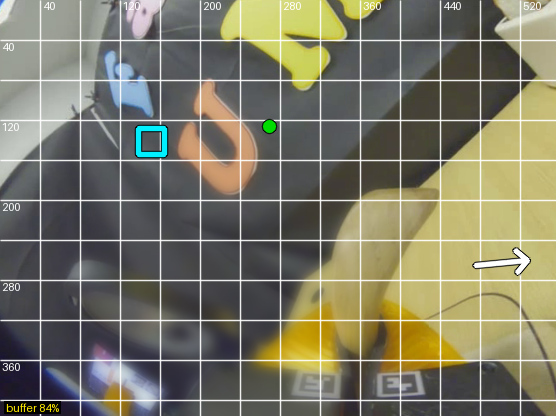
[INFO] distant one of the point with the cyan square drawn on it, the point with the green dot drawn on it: The point with the cyan square drawn on it
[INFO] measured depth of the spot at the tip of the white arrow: 9 inches
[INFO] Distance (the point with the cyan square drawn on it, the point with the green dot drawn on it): 20 inches
